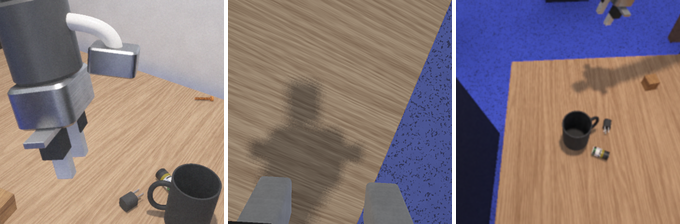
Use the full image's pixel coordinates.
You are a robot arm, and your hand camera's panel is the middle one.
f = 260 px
Need to know if the spot at x=449, y=66 is further from the camera than the spot at x=306, y=158. Write 1 for yes and 0 for no.
1
Tell which is farther away: the spot at x=416, y=133 or the spot at x=383, y=30.
That's the spot at x=416, y=133.
please estimate depth for the spot at x=409, y=149
Use mm.
Depth: 1164 mm.
